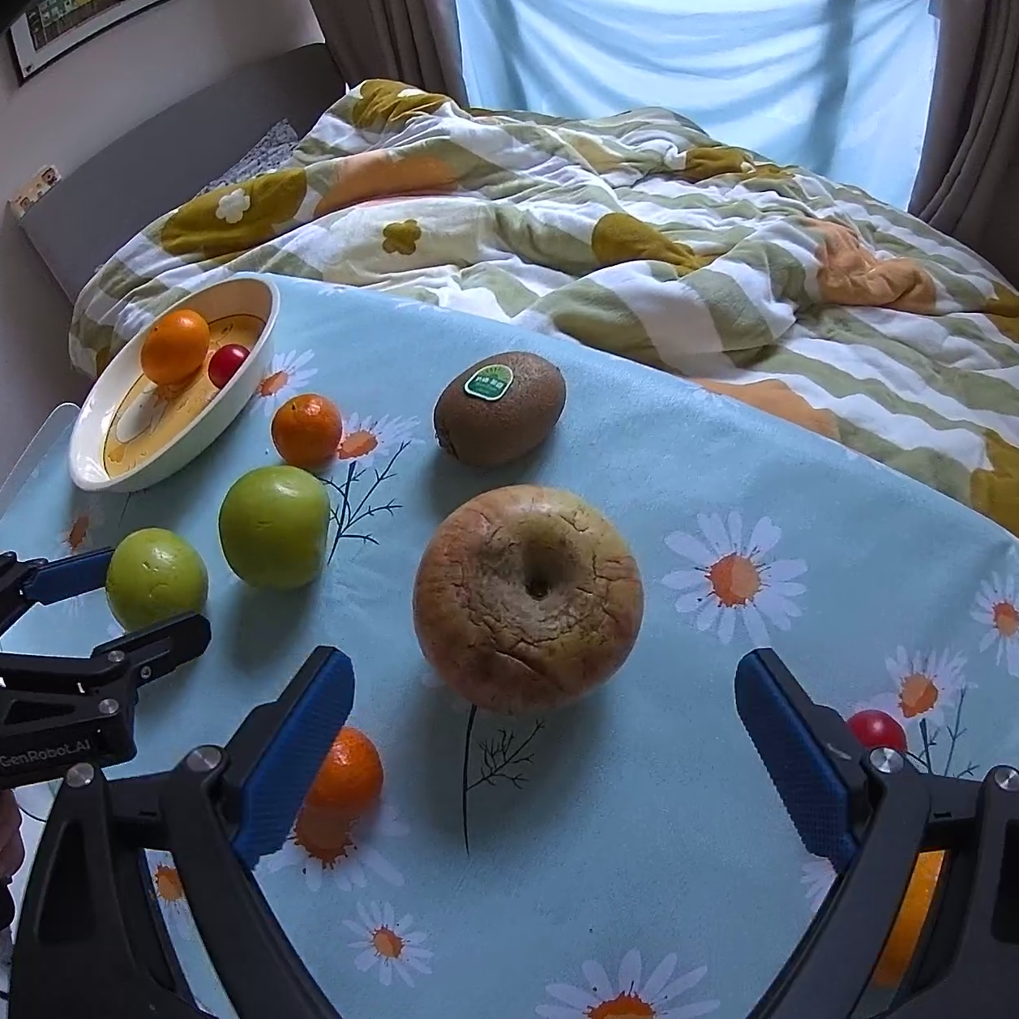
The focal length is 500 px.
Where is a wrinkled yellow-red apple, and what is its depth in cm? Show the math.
Position in the image: (527, 598)
Edge pixels: (422, 650), (628, 547)
Apparent size = √((628 − 422)² + (650 − 547)²) = 230 px
Real size ≈ 6.8 cm
Distance = focal length × real size / apparent size = 500 × 6.8 / 230 = 14.8 cm
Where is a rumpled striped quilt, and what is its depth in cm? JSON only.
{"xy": [661, 233], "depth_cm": 56.3}
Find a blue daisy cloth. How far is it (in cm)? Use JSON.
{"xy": [620, 817], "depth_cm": 15.0}
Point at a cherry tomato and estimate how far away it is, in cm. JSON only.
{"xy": [875, 729], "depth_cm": 13.2}
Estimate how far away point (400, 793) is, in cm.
16.1
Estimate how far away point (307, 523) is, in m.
0.183
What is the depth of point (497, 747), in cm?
16.7
